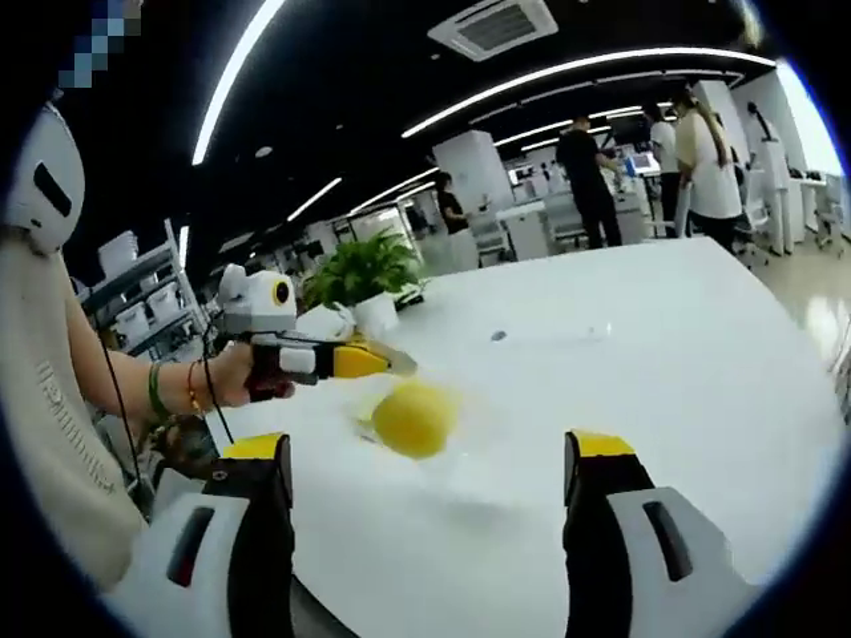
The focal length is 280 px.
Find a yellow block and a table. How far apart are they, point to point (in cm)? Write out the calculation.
Yellow block: pixel (414, 419), depth ≈ 23.0 cm
Table: pixel (638, 360), depth ≈ 35.1 cm
Gap in the image plane ≈ 34.9 cm
Depth gap = 35.1 - 23.0 = 12.1 cm
Total distance = √(gap in the image plane² + depth gap²) = √(34.9² + 12.1²) = 36.9 cm
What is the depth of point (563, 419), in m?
0.333
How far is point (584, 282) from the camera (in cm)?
69.3
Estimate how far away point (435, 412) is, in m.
0.231
